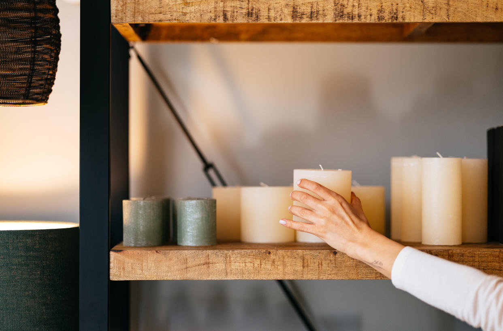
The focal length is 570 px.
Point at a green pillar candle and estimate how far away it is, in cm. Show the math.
Position in the image: (196, 221)
Edge pixels: (195, 198), (197, 245)
Apparent size = sqrt((197 - 195)^2 + (245 - 198)^2) = 47 px
Real size ≈ 10.1 cm
Distance from the camera = focal length * real size / apparent size = 570 * 10.1 / 47 = 122.5 cm
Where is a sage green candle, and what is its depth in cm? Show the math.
Position in the image: (143, 222)
Edge pixels: (143, 198), (143, 245)
Apparent size = 245 - 198 = 47 px
Real size ≈ 9.9 cm
Distance from the camera = focal length * real size / apparent size = 570 * 9.9 / 47 = 120.1 cm
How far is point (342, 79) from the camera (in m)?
1.564
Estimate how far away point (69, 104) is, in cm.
154.7
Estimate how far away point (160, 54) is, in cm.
155.2
